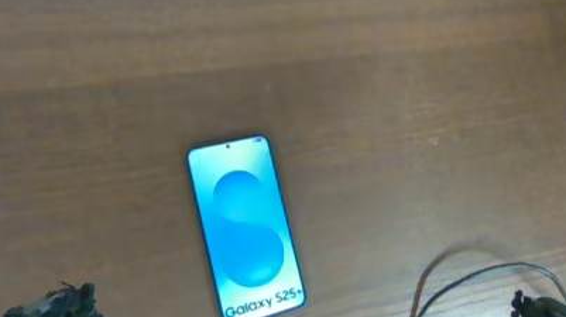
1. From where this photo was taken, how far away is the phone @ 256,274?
About 40.1 cm.
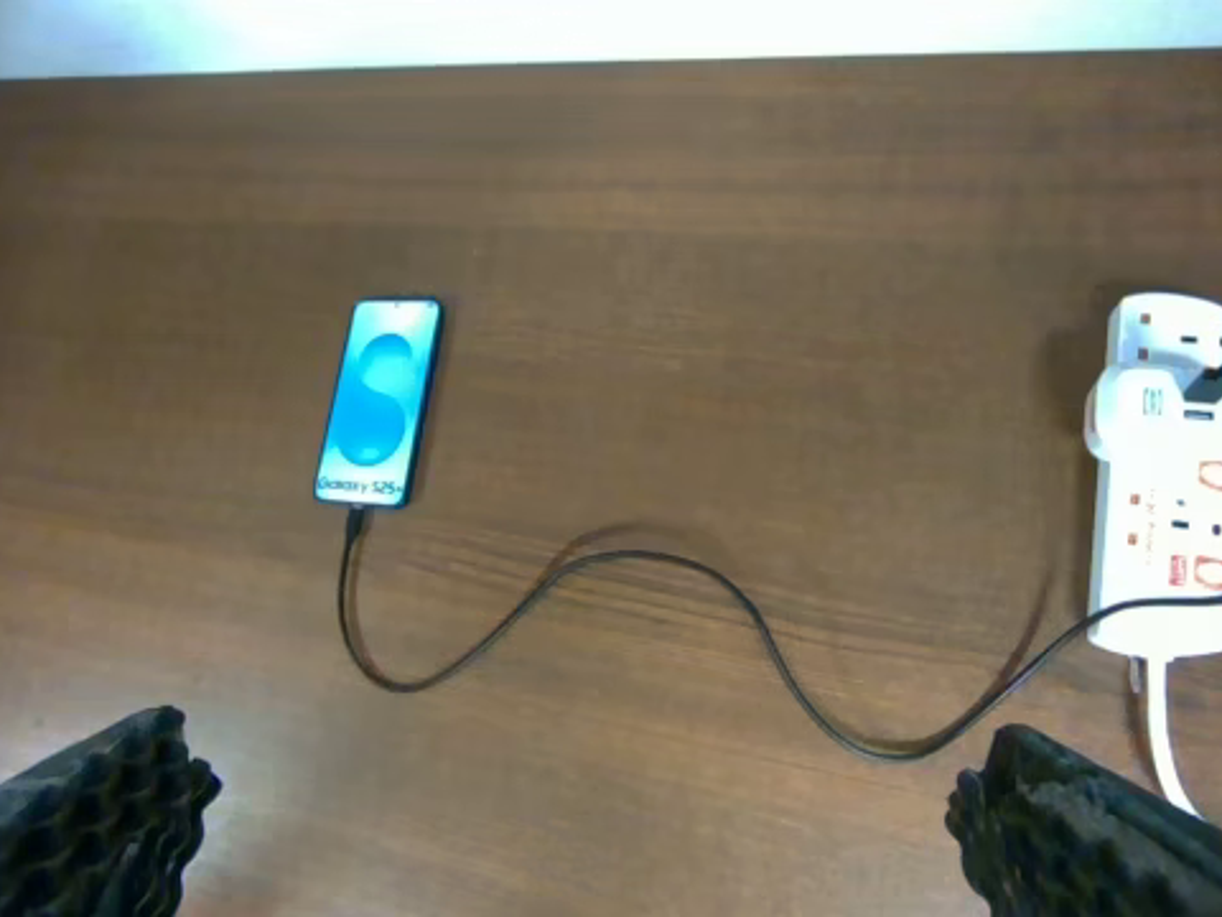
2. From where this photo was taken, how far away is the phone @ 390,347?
About 61.6 cm.
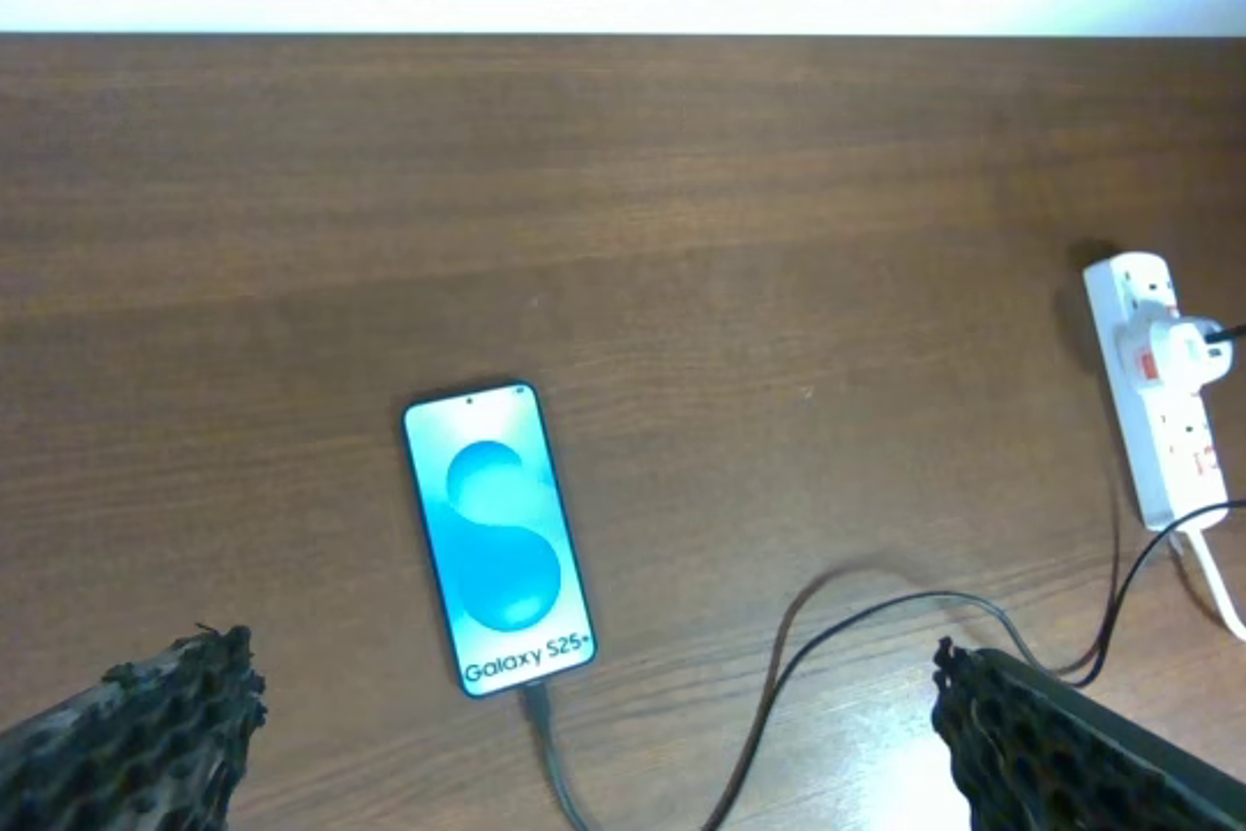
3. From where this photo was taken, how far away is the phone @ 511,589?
About 40.2 cm.
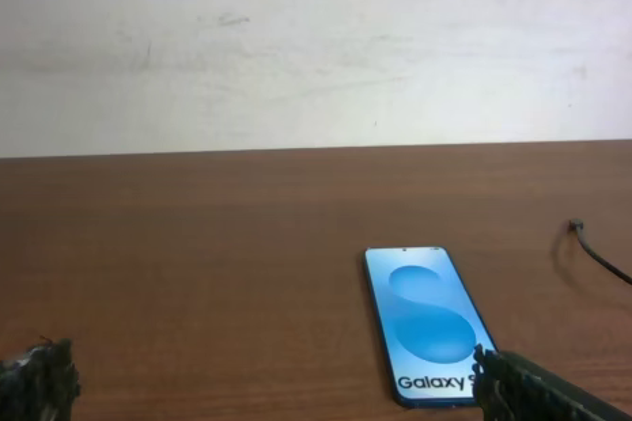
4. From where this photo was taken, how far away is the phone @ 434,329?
About 31.8 cm.
